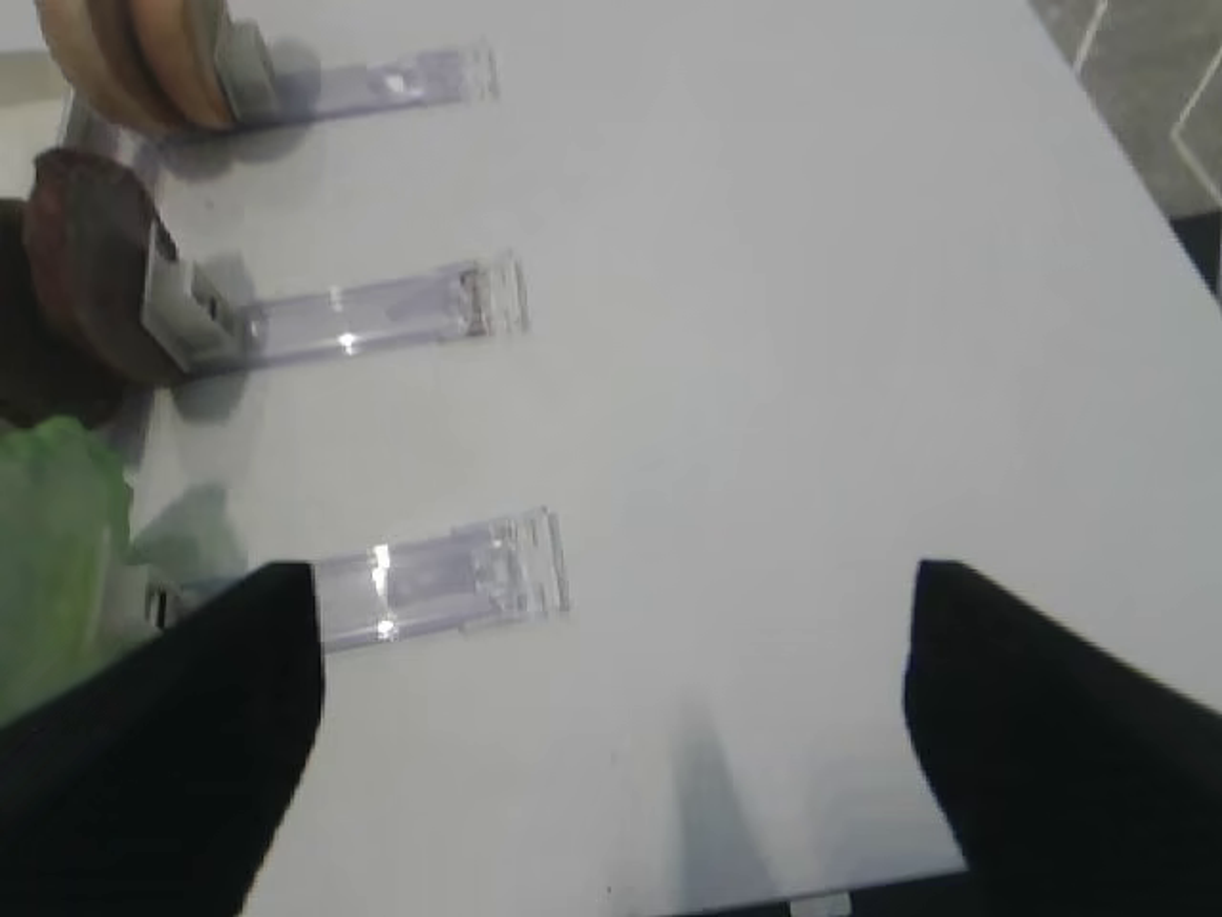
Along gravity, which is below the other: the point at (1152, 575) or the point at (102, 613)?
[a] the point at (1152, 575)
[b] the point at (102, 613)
a
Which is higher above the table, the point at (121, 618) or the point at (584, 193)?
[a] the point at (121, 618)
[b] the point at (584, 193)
a
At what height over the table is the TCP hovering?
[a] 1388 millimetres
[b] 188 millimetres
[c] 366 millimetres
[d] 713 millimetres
b
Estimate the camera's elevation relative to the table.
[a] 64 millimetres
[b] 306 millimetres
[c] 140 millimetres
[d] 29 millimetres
b
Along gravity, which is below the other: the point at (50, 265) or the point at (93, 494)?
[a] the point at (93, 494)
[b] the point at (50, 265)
a
